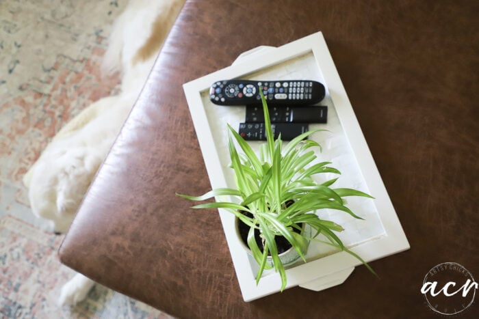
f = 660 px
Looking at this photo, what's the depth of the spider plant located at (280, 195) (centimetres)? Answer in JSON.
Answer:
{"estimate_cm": 103.2}
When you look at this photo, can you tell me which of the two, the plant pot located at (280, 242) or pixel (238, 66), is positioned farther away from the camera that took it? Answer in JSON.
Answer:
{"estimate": "pixel (238, 66)"}
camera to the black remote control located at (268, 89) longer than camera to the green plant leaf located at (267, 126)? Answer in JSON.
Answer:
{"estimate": true}
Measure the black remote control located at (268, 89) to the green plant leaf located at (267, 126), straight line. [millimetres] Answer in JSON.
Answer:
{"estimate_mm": 204}
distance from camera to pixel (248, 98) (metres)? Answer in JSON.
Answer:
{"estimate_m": 1.250}
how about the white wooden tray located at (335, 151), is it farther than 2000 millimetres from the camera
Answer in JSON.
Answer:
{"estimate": false}
